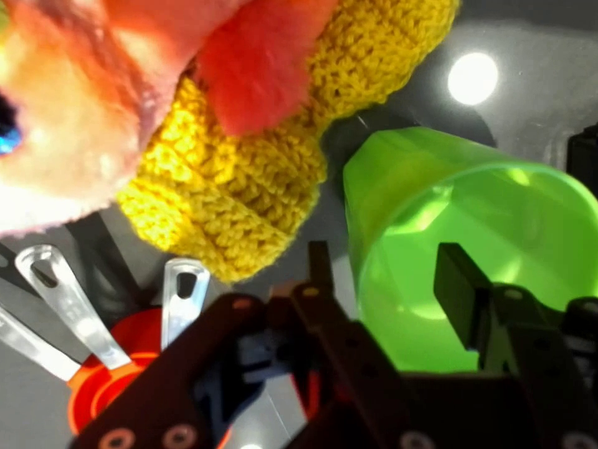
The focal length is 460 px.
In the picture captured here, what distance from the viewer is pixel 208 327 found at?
108 millimetres

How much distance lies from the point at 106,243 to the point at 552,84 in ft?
0.841

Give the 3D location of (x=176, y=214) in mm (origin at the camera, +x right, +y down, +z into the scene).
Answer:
(-51, -4, 190)

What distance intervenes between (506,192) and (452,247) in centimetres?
5.3

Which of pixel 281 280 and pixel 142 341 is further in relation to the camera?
pixel 281 280

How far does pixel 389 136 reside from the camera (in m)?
0.220

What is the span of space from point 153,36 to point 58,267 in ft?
0.403

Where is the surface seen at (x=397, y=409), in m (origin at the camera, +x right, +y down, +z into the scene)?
(0.016, 0.030, 0.075)

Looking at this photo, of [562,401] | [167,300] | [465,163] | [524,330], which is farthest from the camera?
[167,300]

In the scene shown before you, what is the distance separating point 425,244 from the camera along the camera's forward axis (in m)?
0.245

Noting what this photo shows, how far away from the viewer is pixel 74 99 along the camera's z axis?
0.107 meters

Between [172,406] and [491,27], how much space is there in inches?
8.98

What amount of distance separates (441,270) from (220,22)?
0.358 ft

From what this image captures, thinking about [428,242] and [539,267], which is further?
[428,242]

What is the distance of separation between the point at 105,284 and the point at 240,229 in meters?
0.126

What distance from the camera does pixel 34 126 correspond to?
10.4cm

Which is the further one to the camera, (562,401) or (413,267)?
(413,267)

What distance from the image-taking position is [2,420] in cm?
30.4

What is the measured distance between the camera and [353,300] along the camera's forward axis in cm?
28.5

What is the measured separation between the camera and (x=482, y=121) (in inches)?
9.65

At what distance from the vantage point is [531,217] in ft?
0.589

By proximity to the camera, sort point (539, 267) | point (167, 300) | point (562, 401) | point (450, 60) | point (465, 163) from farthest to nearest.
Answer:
point (450, 60)
point (167, 300)
point (539, 267)
point (465, 163)
point (562, 401)

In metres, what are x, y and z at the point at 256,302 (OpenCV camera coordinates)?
(-0.011, 0.020, 0.119)
